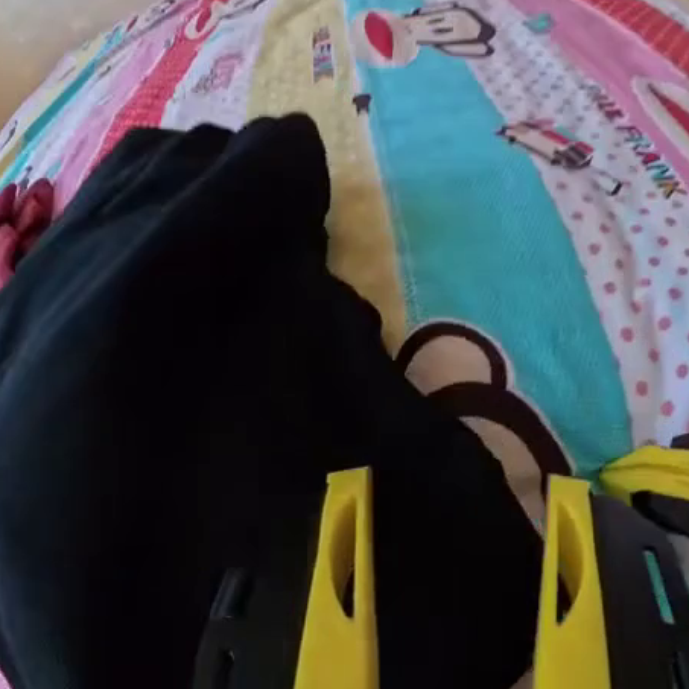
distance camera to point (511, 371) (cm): 21
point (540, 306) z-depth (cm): 23
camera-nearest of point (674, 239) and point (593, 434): point (593, 434)
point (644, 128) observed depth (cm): 31
